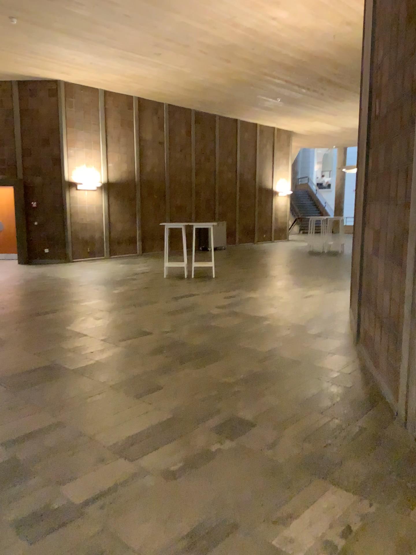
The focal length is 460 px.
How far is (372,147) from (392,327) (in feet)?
5.01

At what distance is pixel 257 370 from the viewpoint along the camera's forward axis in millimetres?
4301

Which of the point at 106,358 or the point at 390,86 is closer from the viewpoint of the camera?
the point at 390,86

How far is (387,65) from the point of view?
11.9ft

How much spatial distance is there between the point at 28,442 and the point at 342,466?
199 cm

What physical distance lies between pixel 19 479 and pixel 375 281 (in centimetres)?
322

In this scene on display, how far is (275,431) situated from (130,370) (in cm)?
162

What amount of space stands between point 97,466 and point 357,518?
147 centimetres

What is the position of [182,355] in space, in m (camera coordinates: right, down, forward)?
(-0.27, 0.80, 4.66)

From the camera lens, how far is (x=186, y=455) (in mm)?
2867

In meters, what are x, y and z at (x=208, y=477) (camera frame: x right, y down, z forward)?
(-0.01, 1.15, 2.64)

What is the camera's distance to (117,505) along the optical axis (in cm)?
238

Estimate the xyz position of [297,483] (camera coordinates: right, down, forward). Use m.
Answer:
(0.49, 1.16, 2.57)

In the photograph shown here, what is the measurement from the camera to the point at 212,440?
3.06 m

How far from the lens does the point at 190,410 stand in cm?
350

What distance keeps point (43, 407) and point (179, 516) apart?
1655 mm

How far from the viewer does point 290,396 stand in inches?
147

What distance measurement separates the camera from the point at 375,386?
3914 mm

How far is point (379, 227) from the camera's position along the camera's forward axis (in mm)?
4078
